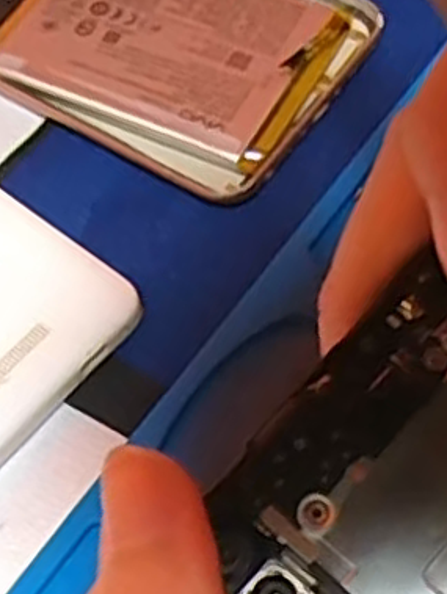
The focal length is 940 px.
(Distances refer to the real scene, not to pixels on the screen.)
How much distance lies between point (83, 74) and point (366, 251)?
131 millimetres

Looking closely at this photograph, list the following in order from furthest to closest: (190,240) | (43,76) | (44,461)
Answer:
1. (43,76)
2. (190,240)
3. (44,461)

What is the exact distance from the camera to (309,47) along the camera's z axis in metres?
0.246

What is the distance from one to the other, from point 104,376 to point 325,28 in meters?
0.108

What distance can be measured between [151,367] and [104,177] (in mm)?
54

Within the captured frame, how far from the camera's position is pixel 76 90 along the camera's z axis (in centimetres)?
24.6

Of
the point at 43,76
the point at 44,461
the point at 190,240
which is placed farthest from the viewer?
the point at 43,76

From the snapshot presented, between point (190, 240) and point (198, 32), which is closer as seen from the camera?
point (190, 240)

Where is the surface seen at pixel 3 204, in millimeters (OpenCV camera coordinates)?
(-51, -21, 228)

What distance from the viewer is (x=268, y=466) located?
0.127 m

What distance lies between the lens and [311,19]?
25.3cm

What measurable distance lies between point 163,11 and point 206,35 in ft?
0.048

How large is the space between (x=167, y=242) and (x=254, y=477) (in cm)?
10.8

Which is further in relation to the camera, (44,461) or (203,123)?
(203,123)

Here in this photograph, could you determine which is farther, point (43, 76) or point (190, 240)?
point (43, 76)

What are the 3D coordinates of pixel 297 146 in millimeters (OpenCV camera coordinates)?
(18, -37, 238)

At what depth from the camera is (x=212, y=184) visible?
0.762ft

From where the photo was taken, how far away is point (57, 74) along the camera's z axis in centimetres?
24.9

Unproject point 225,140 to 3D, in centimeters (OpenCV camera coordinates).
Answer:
(0.1, -3.8, 23.5)

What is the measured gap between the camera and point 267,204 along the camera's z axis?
229mm

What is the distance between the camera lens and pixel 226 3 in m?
0.260

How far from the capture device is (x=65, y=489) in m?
0.195

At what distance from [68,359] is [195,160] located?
0.062m
